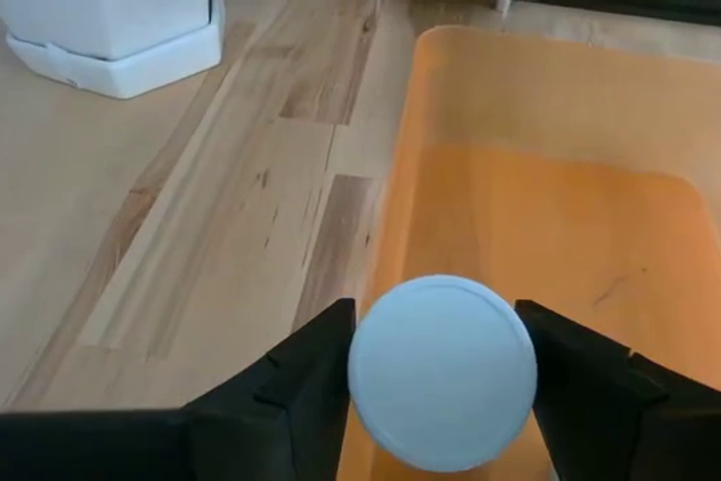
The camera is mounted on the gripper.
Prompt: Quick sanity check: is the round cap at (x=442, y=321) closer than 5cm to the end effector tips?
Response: Yes.

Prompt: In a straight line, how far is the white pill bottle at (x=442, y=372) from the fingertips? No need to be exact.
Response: Roughly 0.03m.

